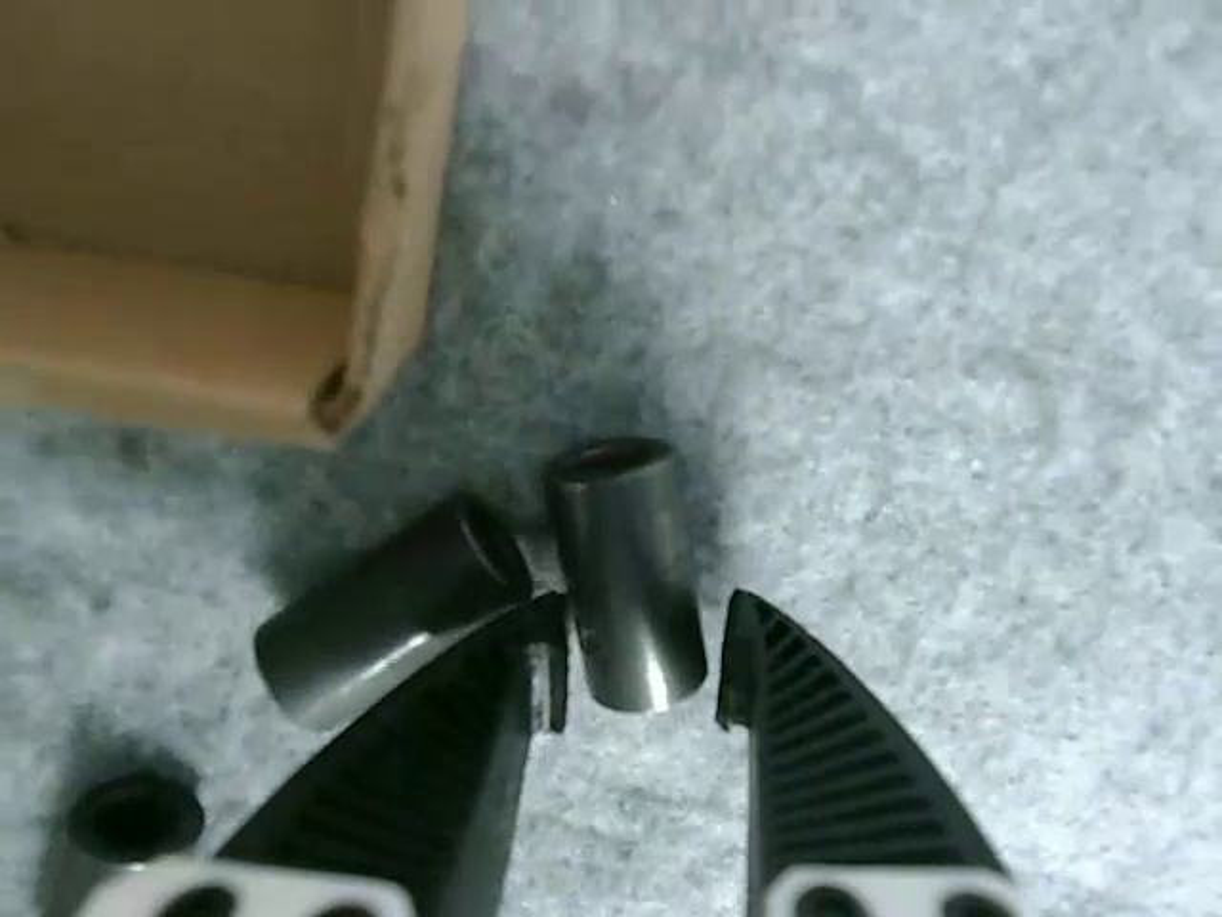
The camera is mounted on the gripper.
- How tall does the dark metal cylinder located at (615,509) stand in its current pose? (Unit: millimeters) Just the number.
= 19
